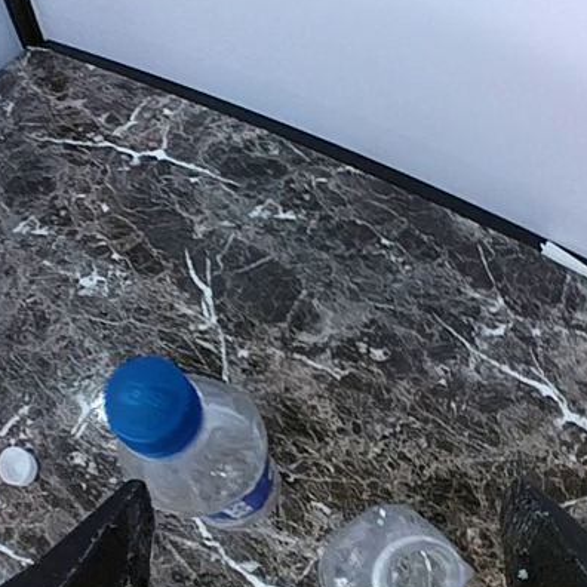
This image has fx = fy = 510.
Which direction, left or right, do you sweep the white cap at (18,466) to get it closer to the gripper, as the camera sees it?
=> right
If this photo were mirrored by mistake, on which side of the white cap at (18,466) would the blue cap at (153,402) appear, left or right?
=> left
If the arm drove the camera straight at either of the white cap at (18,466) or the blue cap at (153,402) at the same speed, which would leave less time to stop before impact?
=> the blue cap
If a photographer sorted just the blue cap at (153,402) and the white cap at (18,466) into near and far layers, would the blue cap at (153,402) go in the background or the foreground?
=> the foreground
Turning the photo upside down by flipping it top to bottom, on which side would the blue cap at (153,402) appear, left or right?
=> left
